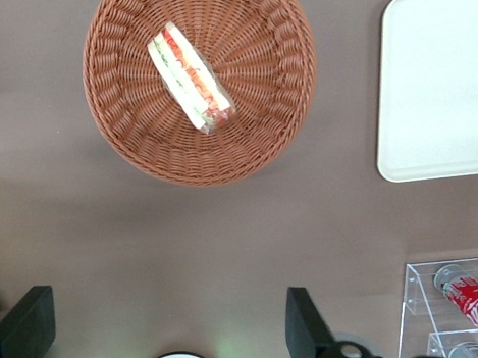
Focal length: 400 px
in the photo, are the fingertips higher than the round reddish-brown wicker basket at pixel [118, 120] no
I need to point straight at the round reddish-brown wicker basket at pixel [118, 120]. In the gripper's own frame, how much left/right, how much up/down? 0.099 m to the left, 0.051 m up
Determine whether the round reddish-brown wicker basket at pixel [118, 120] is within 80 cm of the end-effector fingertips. yes
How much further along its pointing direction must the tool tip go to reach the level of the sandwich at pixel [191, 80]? 0.314 m
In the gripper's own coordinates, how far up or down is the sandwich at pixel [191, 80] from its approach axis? 0.101 m up
